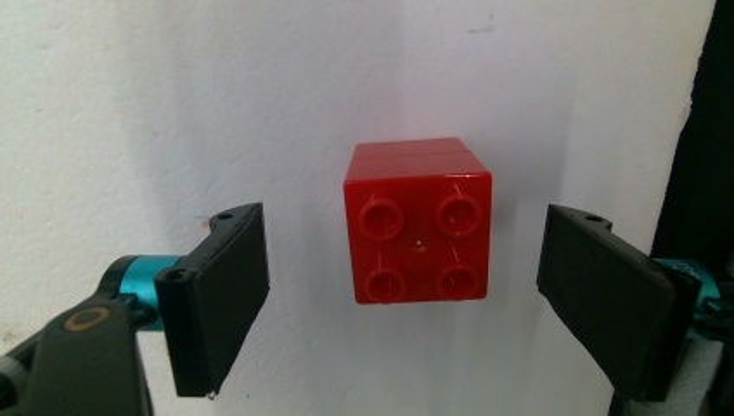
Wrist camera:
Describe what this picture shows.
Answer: A red toy brick sits on a white surface between the two open black jaws of a gripper.
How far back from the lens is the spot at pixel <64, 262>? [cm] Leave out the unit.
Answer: 14.0
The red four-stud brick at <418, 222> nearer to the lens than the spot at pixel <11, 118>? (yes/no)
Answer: Yes.
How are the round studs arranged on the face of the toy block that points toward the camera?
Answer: The studs are arranged in a two-by-two grid.
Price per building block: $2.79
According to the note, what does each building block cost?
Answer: Each building block costs $2.79.
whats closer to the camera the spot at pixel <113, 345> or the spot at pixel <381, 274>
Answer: spot at pixel <113, 345>
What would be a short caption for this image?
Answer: Gripper poised around a red brick
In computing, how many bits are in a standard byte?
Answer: Eight bits
